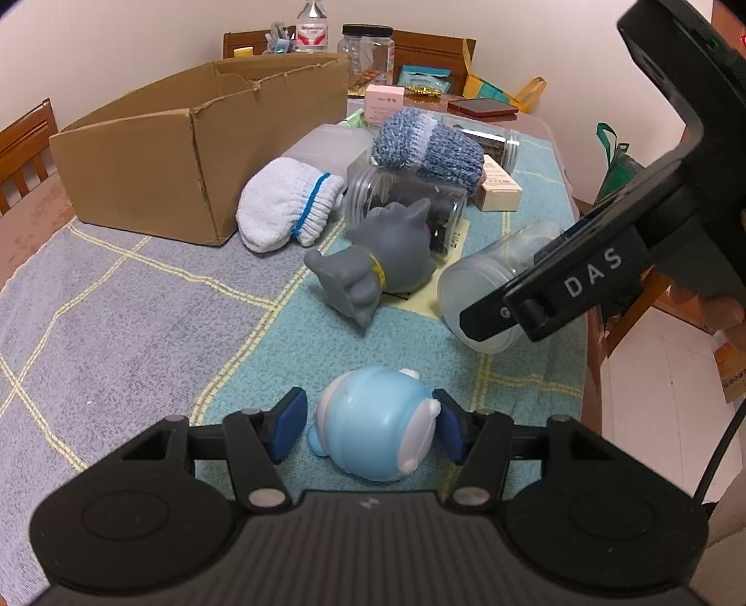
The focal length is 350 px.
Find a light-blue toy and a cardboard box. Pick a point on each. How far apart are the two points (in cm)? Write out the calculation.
Light-blue toy: at (374, 426), depth ≈ 11.5 cm
Cardboard box: at (164, 161), depth ≈ 19.0 cm
Gap in the image plane ≈ 20.0 cm
Depth gap = 19.0 - 11.5 = 7.5 cm
Straight-line distance = √(gap in the image plane² + depth gap²) = √(20.0² + 7.5²) = 21.4 cm
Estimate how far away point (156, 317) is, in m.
0.193
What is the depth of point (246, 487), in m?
0.063
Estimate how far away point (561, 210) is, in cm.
31.0
